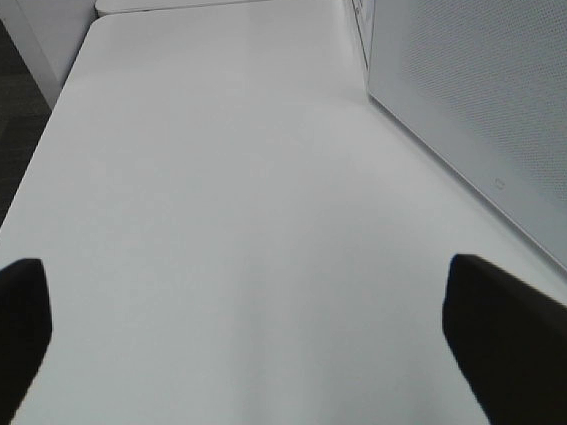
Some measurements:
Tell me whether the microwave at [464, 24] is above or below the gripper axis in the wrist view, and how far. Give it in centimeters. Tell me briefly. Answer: Looks like 3.9 cm up.
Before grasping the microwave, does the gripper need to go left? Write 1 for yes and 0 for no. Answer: 0
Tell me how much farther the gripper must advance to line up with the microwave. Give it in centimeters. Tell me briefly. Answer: The microwave is 26.9 cm ahead.
